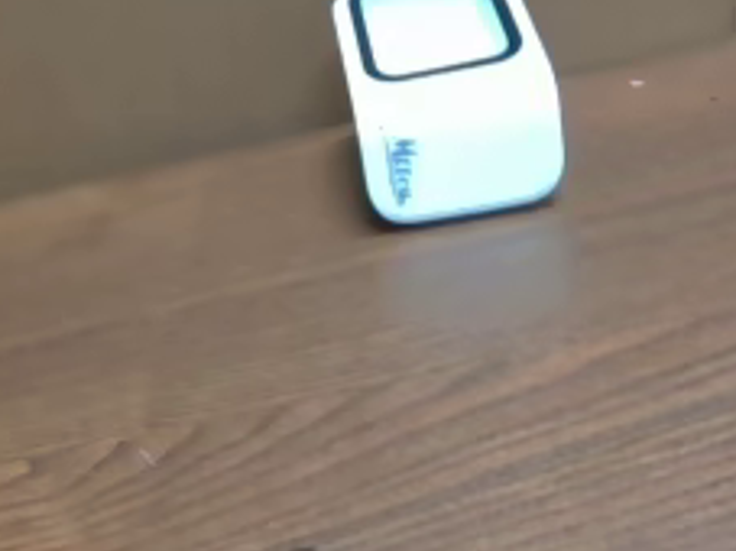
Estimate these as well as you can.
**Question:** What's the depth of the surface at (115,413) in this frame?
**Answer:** About 16.2 inches

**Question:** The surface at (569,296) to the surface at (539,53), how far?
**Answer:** About 4.9 inches

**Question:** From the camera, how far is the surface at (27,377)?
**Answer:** About 17.3 inches

